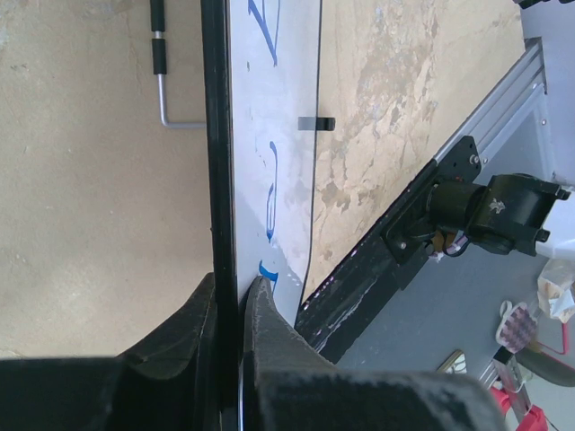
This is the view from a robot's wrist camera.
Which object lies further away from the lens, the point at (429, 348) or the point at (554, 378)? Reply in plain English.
The point at (554, 378) is deeper.

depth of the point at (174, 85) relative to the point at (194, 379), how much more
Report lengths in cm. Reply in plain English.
Roughly 24.6 cm farther from the camera.

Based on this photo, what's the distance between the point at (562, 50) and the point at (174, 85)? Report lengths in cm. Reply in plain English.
That's roughly 58.5 cm.

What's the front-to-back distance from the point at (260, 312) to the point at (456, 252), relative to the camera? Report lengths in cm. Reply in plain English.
Looks like 40.6 cm.

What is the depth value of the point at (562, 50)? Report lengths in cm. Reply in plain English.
Maybe 59.3 cm.

